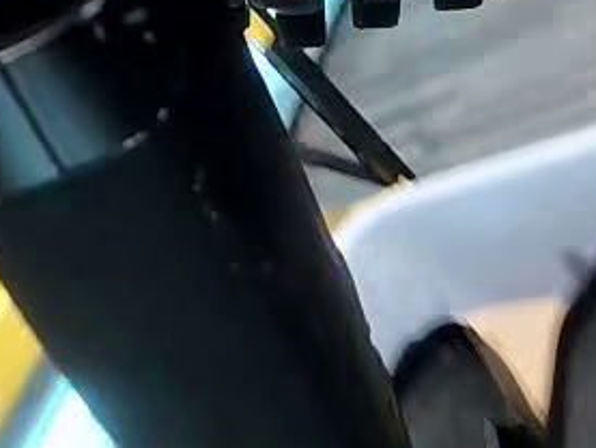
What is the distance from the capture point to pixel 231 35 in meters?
0.06

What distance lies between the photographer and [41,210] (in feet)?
0.19

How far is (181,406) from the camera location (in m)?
0.07

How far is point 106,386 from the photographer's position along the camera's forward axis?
0.228ft

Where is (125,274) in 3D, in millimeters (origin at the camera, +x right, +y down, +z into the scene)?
(-16, 5, 61)

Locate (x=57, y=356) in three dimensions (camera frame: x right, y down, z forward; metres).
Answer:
(-0.026, 0.014, 0.071)

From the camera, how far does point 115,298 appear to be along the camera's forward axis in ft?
0.20

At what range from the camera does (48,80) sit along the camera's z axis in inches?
2.08

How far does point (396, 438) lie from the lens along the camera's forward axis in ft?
0.30

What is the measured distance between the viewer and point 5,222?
0.194 feet

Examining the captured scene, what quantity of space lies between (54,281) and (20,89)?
19 mm

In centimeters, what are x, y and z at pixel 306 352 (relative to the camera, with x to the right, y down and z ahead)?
(0.1, 1.4, 7.2)

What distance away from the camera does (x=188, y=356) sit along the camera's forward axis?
66 mm

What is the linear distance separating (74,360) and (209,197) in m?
0.02

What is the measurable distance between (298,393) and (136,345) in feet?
0.06

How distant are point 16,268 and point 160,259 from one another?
14 mm

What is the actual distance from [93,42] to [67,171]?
0.01 meters

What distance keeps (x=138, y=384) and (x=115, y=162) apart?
0.02 meters
